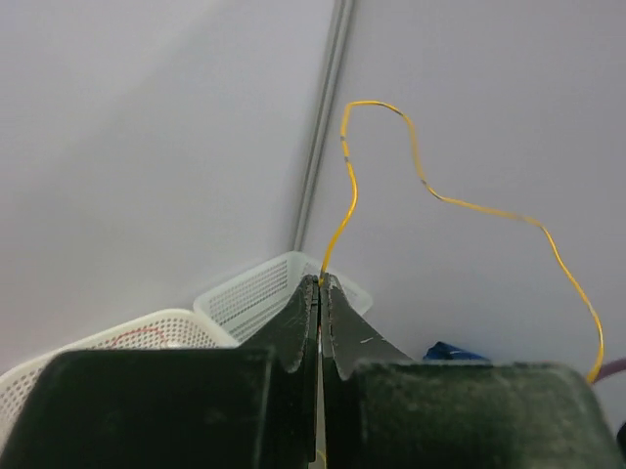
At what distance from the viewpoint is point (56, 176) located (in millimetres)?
517

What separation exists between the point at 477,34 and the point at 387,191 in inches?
12.94

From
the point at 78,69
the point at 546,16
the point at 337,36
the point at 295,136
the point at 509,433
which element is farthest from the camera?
the point at 295,136

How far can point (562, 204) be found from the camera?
618mm

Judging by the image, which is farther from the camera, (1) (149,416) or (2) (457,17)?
(2) (457,17)

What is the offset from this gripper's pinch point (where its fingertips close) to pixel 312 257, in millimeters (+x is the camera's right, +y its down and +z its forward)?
(-16, 40, 868)

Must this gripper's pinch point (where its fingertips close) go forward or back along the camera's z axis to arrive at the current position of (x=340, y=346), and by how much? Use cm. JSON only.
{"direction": "back", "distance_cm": 7.0}

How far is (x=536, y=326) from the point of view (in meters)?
0.70

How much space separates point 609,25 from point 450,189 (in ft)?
1.07

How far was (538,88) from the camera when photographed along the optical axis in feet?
1.95

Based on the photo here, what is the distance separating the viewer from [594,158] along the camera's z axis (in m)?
0.57

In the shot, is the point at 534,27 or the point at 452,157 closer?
the point at 534,27

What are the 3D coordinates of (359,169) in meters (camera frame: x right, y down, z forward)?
(0.092, -0.145, 0.847)

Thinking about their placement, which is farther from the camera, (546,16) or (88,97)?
(546,16)

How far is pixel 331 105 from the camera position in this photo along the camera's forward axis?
2.756 ft

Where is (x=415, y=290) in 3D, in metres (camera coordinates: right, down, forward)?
(0.215, 0.123, 0.844)

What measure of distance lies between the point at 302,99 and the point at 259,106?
11.9 centimetres

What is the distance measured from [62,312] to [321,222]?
57.2cm

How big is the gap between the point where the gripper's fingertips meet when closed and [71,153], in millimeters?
518

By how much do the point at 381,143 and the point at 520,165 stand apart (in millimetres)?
271

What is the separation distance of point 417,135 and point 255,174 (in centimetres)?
33.9

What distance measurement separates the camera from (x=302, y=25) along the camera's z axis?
0.72 metres

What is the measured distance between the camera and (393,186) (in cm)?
80.7

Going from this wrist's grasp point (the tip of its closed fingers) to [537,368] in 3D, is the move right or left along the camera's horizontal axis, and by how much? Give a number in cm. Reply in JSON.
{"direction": "right", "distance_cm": 1.8}

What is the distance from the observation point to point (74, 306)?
631 millimetres

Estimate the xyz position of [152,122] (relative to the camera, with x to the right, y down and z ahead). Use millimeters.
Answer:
(-255, -173, 585)

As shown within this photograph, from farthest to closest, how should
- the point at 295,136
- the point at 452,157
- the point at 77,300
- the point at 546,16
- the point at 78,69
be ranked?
the point at 295,136 → the point at 452,157 → the point at 77,300 → the point at 546,16 → the point at 78,69
